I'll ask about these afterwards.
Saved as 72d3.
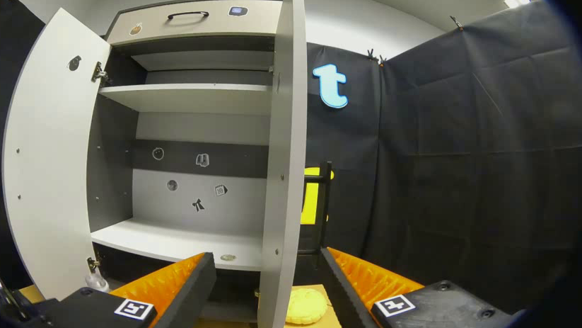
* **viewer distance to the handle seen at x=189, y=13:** 412 mm.
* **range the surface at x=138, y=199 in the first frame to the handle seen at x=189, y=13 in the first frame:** 721 mm.
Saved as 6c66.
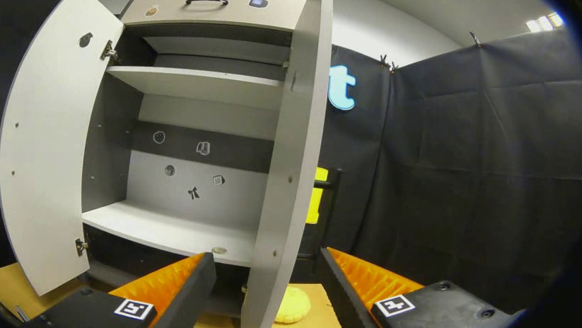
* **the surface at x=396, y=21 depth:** 1484 mm.
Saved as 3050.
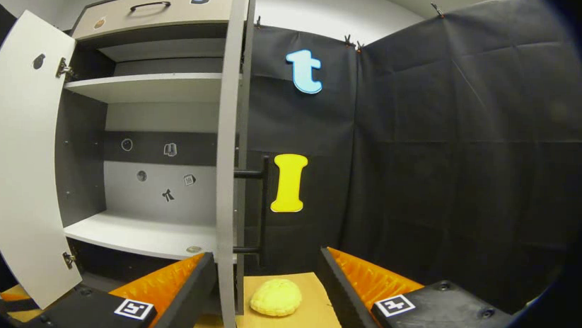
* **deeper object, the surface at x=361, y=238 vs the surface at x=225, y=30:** The surface at x=361, y=238.
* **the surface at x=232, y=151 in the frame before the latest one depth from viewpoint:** 738 mm.
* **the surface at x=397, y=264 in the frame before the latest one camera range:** 893 mm.
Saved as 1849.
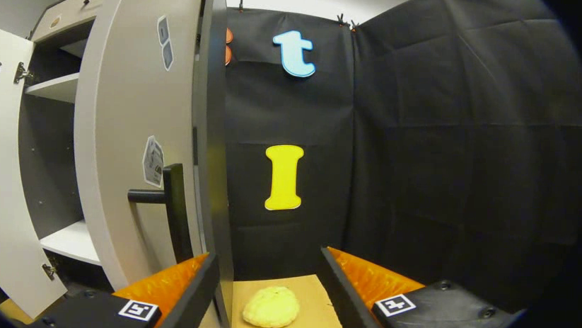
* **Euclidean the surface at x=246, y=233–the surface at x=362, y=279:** 937 mm.
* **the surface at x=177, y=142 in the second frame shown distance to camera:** 698 mm.
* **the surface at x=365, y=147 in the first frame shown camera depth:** 1149 mm.
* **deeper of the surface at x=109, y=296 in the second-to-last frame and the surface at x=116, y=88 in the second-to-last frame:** The surface at x=116, y=88 in the second-to-last frame.
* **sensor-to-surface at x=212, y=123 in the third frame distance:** 708 mm.
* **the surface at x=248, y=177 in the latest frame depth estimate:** 938 mm.
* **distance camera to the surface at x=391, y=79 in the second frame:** 1163 mm.
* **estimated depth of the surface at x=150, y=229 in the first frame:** 589 mm.
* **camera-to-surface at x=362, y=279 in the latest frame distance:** 102 mm.
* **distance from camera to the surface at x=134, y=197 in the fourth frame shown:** 117 mm.
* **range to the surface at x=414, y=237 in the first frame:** 887 mm.
